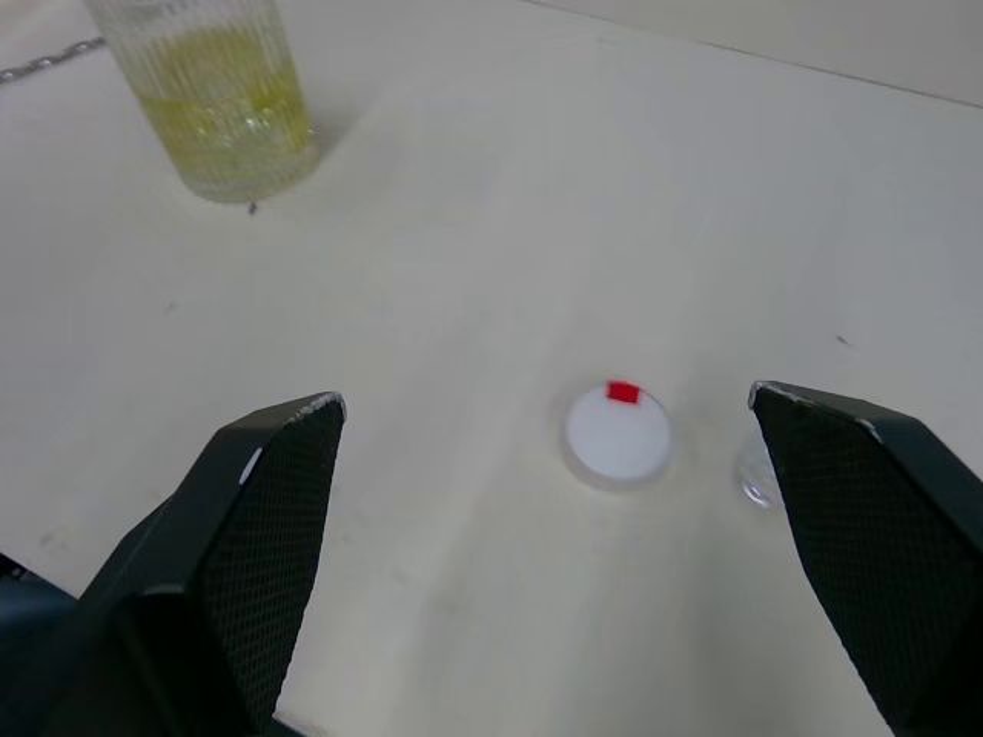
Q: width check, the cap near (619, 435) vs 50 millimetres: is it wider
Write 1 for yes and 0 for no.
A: 0
